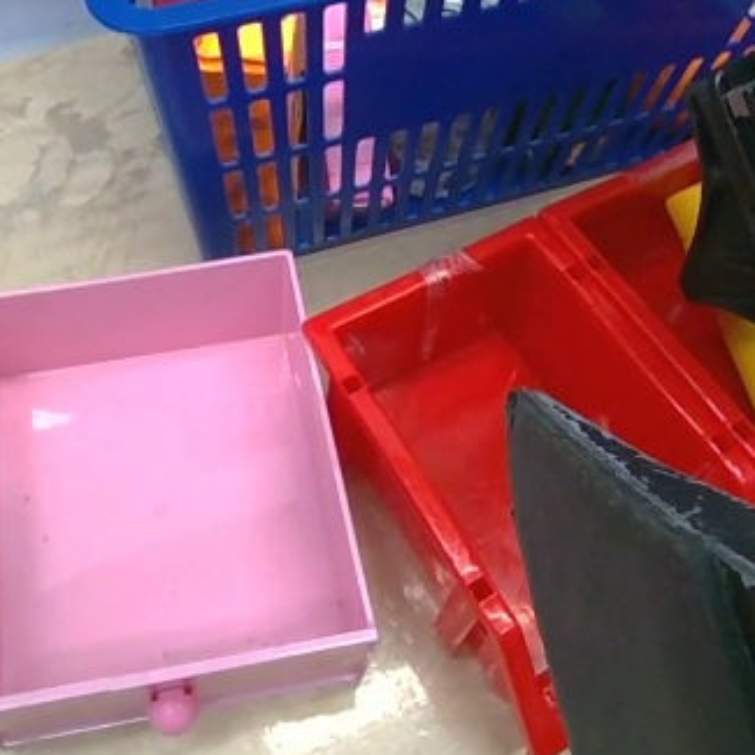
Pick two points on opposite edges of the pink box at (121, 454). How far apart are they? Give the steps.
Real size ~ 17.9 cm
Edges: (95, 282), (164, 729)
Size in the image = sqrt((164 - 95)**2 + (729 - 282)**2) = 452 px
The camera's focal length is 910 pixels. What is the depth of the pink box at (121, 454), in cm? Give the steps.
Depth = focal length * real size / size in the image = 910 * 17.9 / 452 = 36.0 cm
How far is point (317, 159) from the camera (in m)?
0.407
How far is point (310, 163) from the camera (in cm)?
40.8
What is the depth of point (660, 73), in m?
0.440
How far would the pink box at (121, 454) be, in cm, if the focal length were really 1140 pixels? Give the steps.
Depth = focal length * real size / size in the image = 1140 * 17.9 / 452 = 45.1 cm
